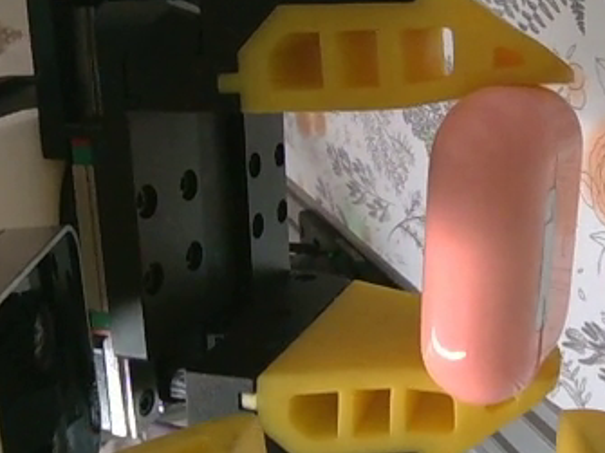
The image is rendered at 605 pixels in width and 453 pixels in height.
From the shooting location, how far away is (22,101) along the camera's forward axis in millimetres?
170

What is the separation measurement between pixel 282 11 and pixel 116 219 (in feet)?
0.170

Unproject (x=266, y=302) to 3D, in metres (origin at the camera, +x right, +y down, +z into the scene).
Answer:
(-0.009, 0.019, 0.183)

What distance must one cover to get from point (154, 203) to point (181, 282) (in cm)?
2.1

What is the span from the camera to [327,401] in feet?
0.496

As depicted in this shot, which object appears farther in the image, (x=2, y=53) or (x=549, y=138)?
(x=2, y=53)

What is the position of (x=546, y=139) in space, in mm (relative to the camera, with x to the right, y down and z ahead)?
(41, -14, 113)

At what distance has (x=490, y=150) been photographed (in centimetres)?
11.3

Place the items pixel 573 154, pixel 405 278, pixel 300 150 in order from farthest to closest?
pixel 300 150
pixel 405 278
pixel 573 154

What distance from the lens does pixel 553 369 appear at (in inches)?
5.72

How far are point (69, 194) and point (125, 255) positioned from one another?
1.8 cm

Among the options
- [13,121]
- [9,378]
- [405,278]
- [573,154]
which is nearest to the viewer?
[9,378]

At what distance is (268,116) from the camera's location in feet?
0.604

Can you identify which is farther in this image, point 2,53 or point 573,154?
point 2,53

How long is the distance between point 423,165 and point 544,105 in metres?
0.269

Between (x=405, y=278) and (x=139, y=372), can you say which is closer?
(x=139, y=372)

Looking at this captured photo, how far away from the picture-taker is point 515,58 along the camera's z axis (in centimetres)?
12.6

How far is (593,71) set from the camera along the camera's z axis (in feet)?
0.783

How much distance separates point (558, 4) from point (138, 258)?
0.616ft

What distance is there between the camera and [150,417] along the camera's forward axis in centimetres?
16.0

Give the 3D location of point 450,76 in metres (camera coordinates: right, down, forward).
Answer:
(0.027, -0.028, 0.127)

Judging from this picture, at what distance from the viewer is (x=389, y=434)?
0.484 ft
